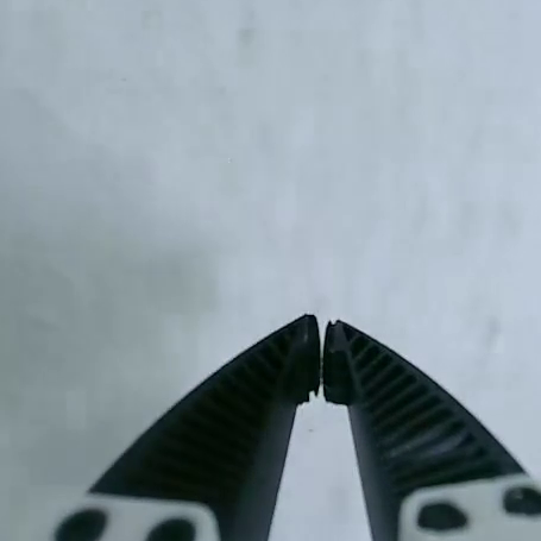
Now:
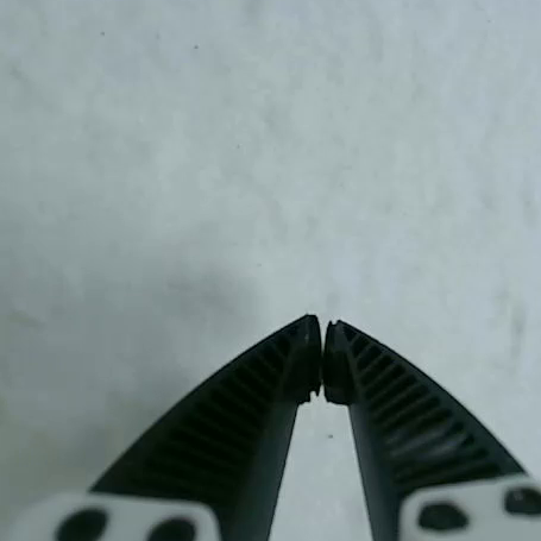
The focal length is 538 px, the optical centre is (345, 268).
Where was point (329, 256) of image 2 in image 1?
[312, 262]
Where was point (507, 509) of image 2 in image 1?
on the gripper
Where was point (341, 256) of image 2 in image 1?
[324, 262]
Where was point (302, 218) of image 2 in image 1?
[287, 226]
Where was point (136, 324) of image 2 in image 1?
[128, 323]
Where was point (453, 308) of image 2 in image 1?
[429, 313]
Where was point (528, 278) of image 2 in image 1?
[501, 286]
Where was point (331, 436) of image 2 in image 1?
[312, 430]
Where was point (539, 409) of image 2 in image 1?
[507, 409]
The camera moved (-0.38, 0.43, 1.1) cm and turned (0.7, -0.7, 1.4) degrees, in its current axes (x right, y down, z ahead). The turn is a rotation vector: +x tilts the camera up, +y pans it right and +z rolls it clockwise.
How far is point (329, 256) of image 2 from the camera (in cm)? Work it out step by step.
Same point in image 1: (312, 262)
Lens distortion: small
Corrected for the turn = (312, 262) rotated by (-0.7, 0.7, -1.4) degrees = (319, 269)
Disparity in y = 269 − 256 = 13 px
Pixels from centre = 269 − 268 = 1 px
Depth = (focal length × move down − pixels from centre × move ahead) ÷ disparity = (538 × 0.43 − 1 × 1.1) ÷ 13 = (231.34 − 1.1) ÷ 13 = 230.24 ÷ 13 = 17.7 cm
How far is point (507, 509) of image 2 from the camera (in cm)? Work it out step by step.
Same point in image 1: it moves with the camera, so can't triangulate
Depth by eye ≈ 7.7 cm
